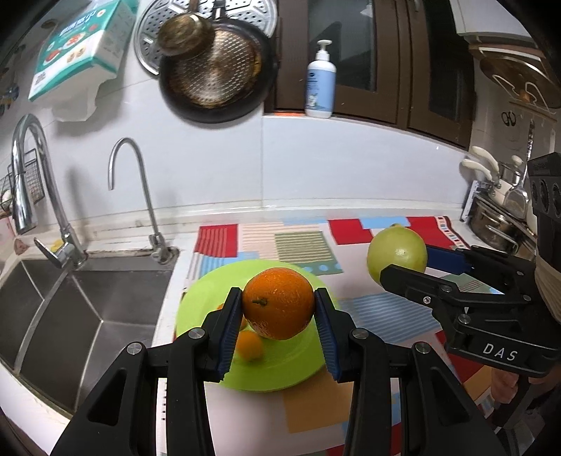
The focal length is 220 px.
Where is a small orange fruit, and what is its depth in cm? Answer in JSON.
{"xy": [277, 300], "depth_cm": 10.2}
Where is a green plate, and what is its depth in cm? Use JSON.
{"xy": [289, 361], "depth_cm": 21.9}
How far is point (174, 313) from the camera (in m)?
0.283
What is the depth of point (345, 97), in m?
0.427
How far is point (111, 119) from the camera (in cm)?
30.9
